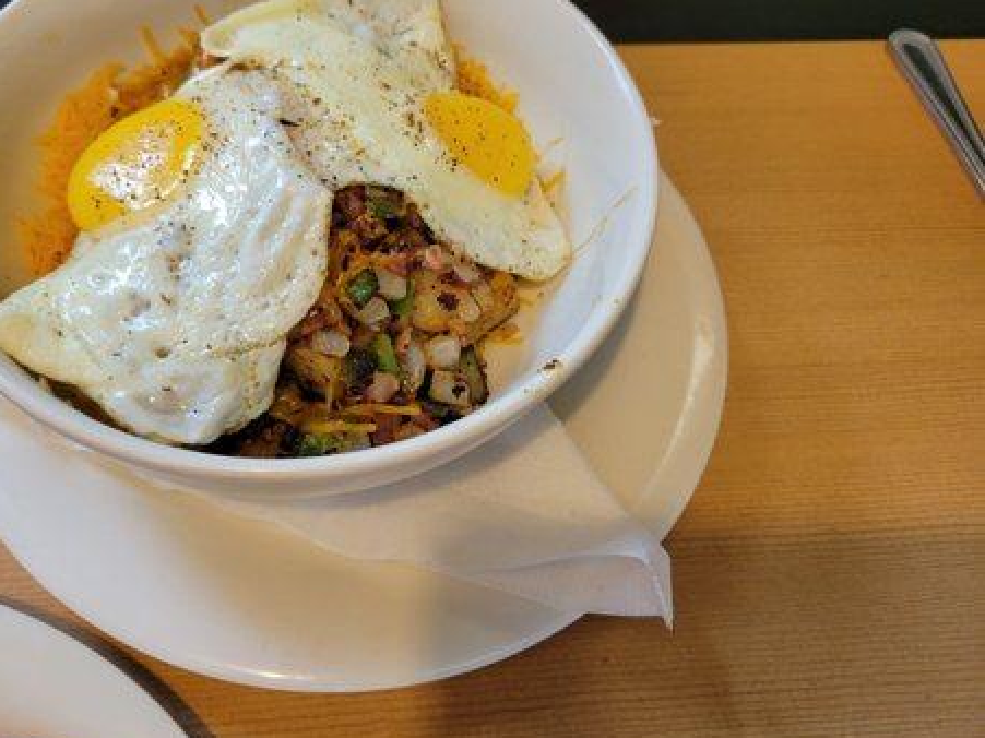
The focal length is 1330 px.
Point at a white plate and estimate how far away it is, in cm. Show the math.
Location: (304, 586)
Edges: (49, 586), (717, 422)
Apparent size = sqrt((717 - 49)^2 + (586 - 422)^2) = 688 px
Real size ≈ 17.9 cm
Distance from the camera = focal length * real size / apparent size = 1330 * 17.9 / 688 = 34.6 cm
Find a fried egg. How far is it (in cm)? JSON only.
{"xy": [394, 90], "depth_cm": 40.0}
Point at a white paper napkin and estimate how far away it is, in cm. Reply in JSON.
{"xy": [492, 527], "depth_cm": 34.4}
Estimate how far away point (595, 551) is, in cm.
33.3
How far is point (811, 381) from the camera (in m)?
0.401
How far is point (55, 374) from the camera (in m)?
0.347
